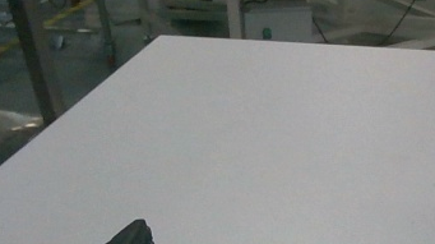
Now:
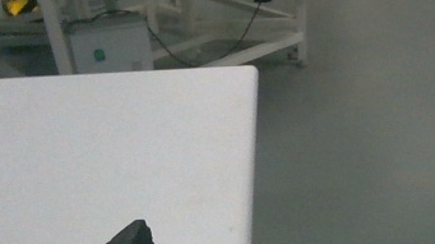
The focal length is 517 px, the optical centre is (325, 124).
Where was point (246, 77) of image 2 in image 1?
[434, 59]
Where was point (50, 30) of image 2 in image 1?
[230, 6]
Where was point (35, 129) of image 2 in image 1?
[252, 82]
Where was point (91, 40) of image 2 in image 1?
[261, 19]
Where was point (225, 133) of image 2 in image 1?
[419, 105]
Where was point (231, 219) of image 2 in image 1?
[433, 177]
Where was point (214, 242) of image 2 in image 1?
[420, 193]
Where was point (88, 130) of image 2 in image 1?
[297, 88]
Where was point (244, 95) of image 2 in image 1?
[433, 75]
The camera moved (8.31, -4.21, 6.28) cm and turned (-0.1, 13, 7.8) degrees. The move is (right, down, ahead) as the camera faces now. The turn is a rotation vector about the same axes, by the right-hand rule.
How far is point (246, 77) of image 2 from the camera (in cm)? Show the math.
Same point in image 1: (434, 59)
Lens distortion: small
Corrected for the turn = (434, 59) rotated by (0.1, -13, -7.8) degrees = (306, 53)
Shift in x = 306 - 246 = 60 px
Pixels from centre = 306 - 325 = -19 px
Depth = (focal length · move right - pixels from centre · move ahead) / shift = (517 · 8.31 - (-19) · 6.28) / 60 = (4296.27 - (-119.32)) / 60 = 4415.59 / 60 = 73.6 cm
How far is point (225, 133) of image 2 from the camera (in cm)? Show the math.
Same point in image 1: (419, 105)
Lens distortion: small
Corrected for the turn = (419, 105) rotated by (0.1, -13, -7.8) degrees = (298, 100)
Shift in x = 298 - 225 = 73 px
Pixels from centre = 298 - 325 = -27 px
Depth = (focal length · move right - pixels from centre · move ahead) / shift = (517 · 8.31 - (-27) · 6.28) / 73 = (4296.27 - (-169.56)) / 73 = 4465.83 / 73 = 61.2 cm
